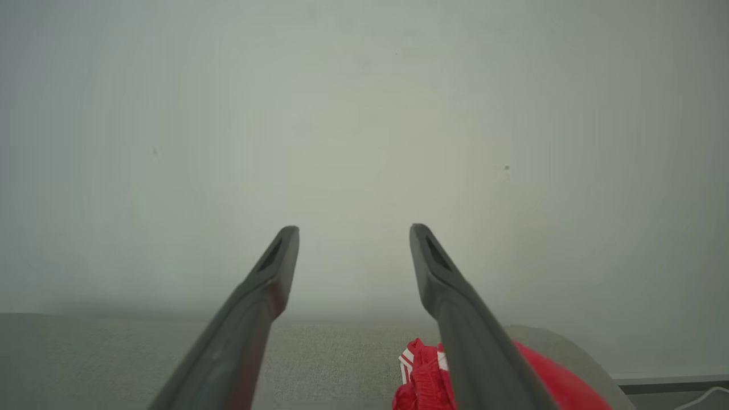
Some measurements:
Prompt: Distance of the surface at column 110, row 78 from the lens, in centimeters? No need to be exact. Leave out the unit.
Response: 36

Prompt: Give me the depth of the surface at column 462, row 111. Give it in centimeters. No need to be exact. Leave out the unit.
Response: 37

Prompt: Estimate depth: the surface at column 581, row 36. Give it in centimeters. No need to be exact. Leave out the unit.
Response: 32

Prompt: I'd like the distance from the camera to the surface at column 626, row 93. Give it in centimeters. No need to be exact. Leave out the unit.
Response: 34

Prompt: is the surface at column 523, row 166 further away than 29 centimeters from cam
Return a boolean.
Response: True

